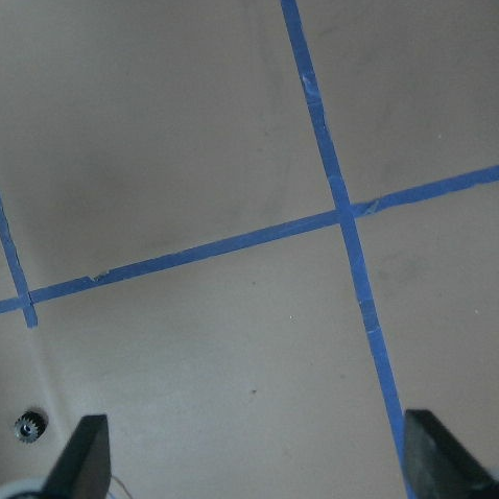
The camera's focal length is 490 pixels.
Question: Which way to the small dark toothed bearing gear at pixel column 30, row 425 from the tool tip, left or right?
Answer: left

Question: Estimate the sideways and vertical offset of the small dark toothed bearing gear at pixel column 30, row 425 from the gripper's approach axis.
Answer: 15.9 centimetres left / 10.5 centimetres down.

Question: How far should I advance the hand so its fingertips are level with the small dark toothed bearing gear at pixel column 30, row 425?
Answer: 21.0 centimetres forward.

